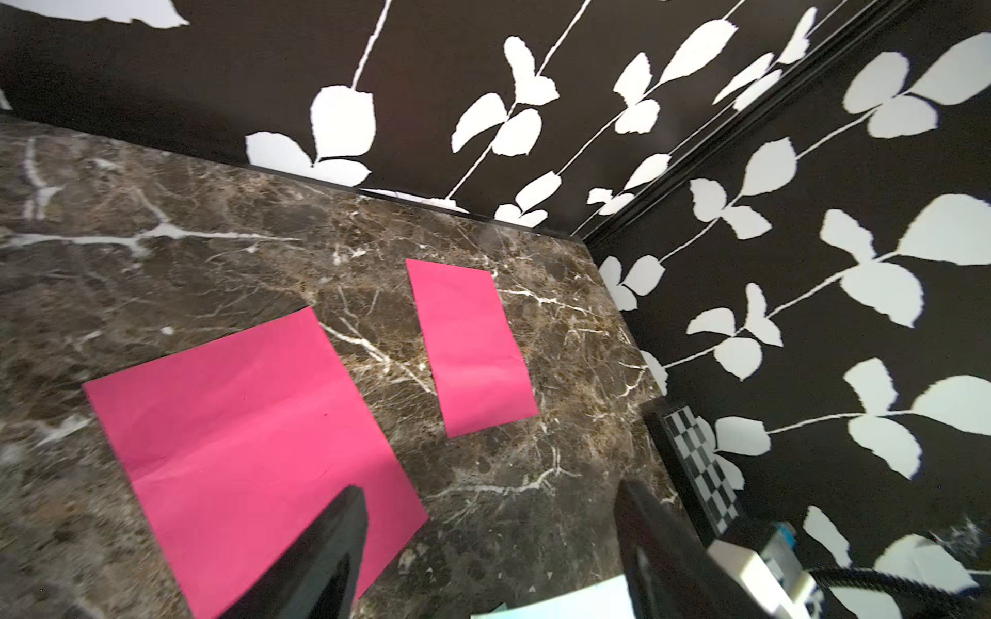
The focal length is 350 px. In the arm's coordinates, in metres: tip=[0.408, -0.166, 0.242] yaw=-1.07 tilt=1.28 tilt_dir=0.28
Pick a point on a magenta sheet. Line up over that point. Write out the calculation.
Magenta sheet: at (242, 428)
Where the gripper would land: (283, 577)
Gap right in the picture ≈ -0.058 m
Gap up in the picture ≈ 0.078 m
Picture right, in the arm's axes = (cos(yaw), sin(yaw)) = (cos(-1.07), sin(-1.07)) = (0.480, -0.877)
Picture up, in the arm's axes = (-sin(yaw), cos(yaw)) = (0.877, 0.480)
Move = gap right · picture right + gap up · picture up = -0.058 · (0.480, -0.877) + 0.078 · (0.877, 0.480) = (0.041, 0.088) m
New position = tip + move = (0.408, -0.166) + (0.041, 0.088) = (0.449, -0.078) m
Distance to move = √(0.041² + 0.088²) = 0.097 m
Already lined up (within 0.02 m)? 0.097 ≥ 0.02, so no
